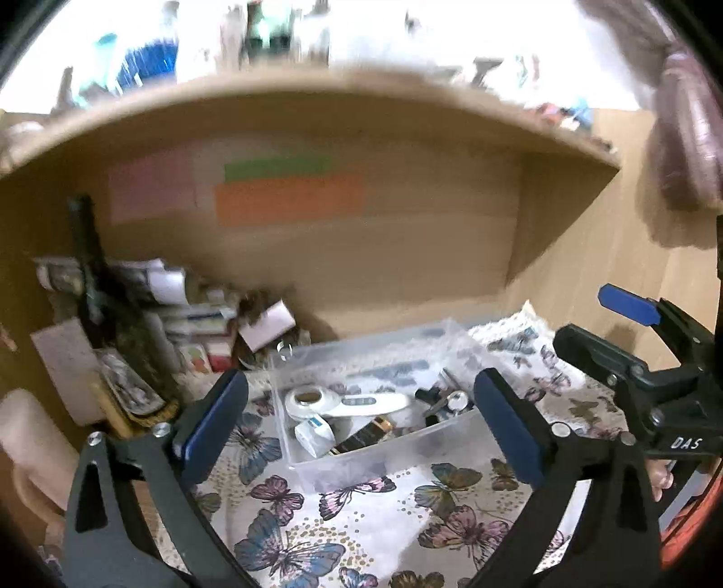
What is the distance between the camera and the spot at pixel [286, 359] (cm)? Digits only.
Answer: 32.6
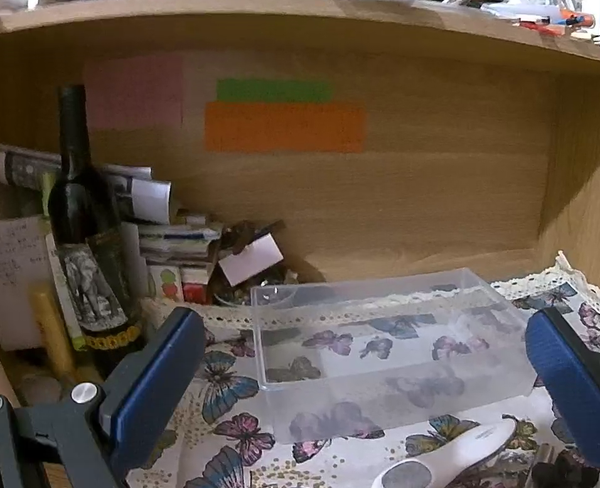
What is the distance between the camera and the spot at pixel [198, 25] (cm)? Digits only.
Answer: 27.6
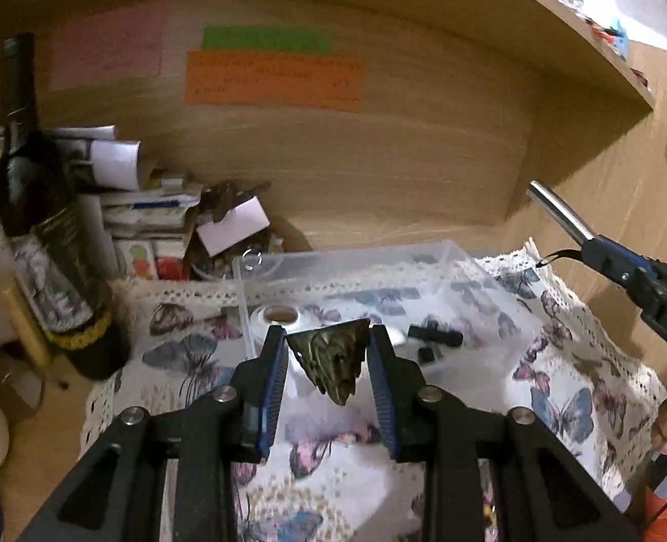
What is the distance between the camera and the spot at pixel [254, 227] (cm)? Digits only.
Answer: 31.6
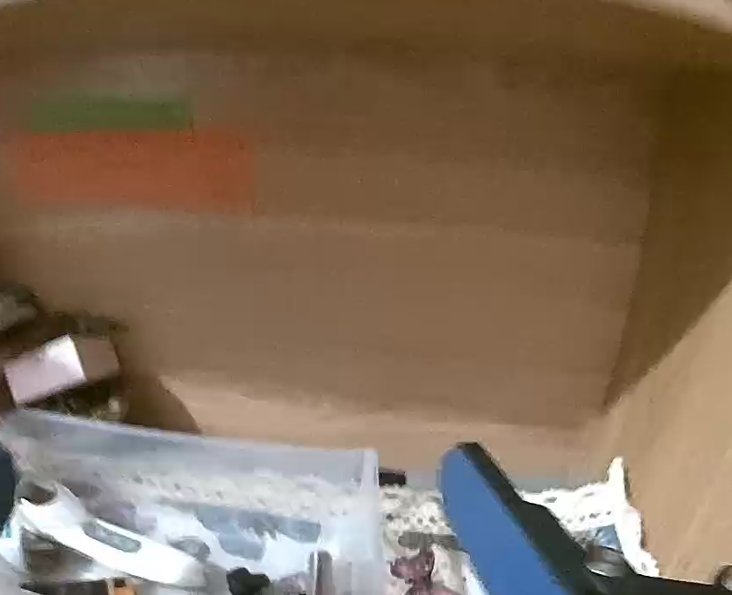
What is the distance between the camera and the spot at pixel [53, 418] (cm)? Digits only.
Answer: 32.2
